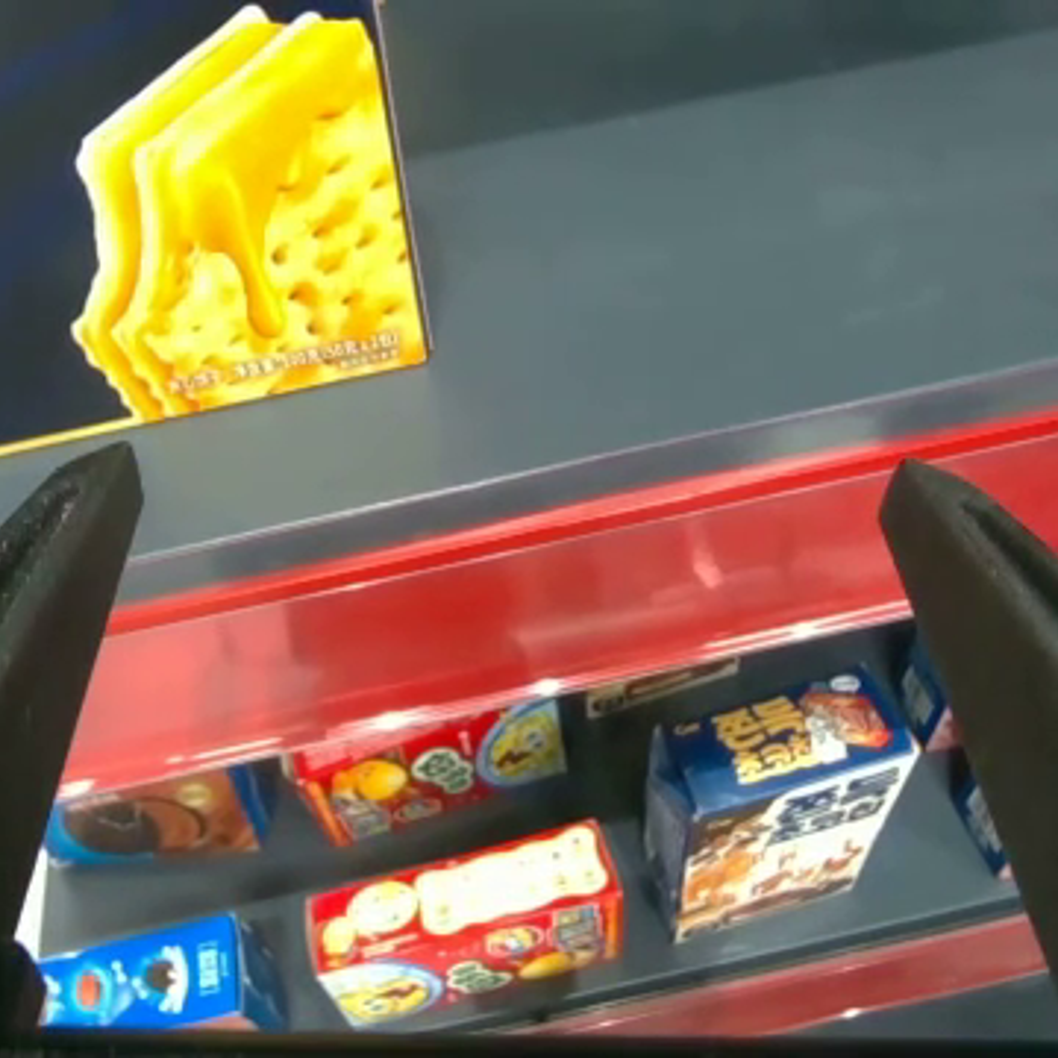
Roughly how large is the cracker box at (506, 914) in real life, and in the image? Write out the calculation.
Real size ≈ 14.5 cm
Edges: (314, 968), (617, 884)
Size in the image = √((617 - 314)² + (968 - 884)²) = 314 px
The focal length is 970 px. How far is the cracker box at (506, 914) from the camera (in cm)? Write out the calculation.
Distance from the camera = focal length · real size / size in the image = 970 · 14.5 / 314 = 44.8 cm
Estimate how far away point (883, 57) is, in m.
0.28
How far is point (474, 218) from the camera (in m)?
0.25
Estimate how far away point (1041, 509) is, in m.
0.21
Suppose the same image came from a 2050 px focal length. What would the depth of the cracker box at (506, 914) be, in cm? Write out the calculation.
Distance from the camera = focal length · real size / size in the image = 2050 · 14.5 / 314 = 94.7 cm
